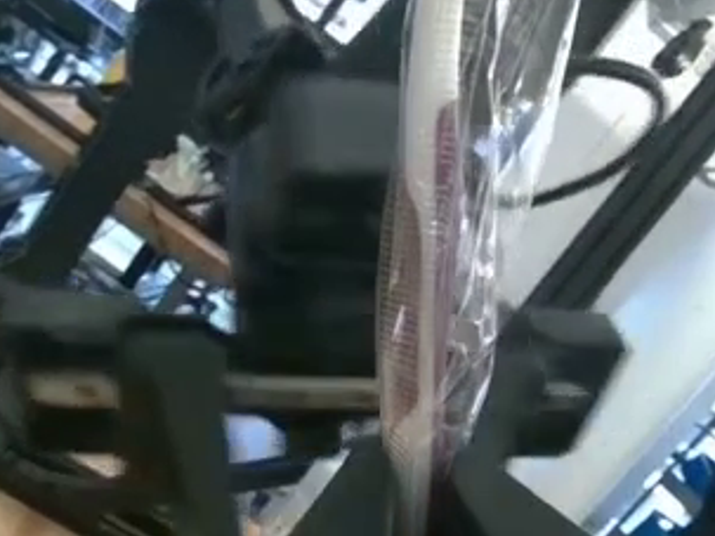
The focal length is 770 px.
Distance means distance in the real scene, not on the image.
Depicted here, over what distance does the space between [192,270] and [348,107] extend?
1687 millimetres

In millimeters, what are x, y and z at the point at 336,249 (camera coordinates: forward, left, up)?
(229, 6, 5)

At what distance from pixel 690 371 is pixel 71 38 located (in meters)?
3.526

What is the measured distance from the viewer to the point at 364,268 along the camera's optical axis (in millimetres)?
236

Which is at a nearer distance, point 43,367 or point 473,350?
point 473,350

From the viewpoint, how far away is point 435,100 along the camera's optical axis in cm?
8.5

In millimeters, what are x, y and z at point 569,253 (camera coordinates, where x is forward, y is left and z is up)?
(618, -170, 10)

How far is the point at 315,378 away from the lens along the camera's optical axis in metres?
0.232

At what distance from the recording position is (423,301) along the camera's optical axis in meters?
0.091

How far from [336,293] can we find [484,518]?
160mm

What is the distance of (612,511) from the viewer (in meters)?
4.228

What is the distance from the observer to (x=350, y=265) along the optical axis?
0.235 m

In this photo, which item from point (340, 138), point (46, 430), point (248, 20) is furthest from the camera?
point (248, 20)

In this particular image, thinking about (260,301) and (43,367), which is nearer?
(43,367)

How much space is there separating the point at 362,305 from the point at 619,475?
424.9 cm

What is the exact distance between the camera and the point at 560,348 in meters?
0.231

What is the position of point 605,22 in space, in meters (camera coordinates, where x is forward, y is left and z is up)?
(4.595, -1.444, 1.423)

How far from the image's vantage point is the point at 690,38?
3957 millimetres

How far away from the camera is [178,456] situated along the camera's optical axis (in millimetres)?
190

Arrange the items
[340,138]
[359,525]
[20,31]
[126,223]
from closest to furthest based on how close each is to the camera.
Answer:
[359,525] → [340,138] → [126,223] → [20,31]

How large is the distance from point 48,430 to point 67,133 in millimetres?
1784

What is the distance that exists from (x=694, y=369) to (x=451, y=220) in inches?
171.87

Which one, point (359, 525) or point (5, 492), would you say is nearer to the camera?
point (359, 525)
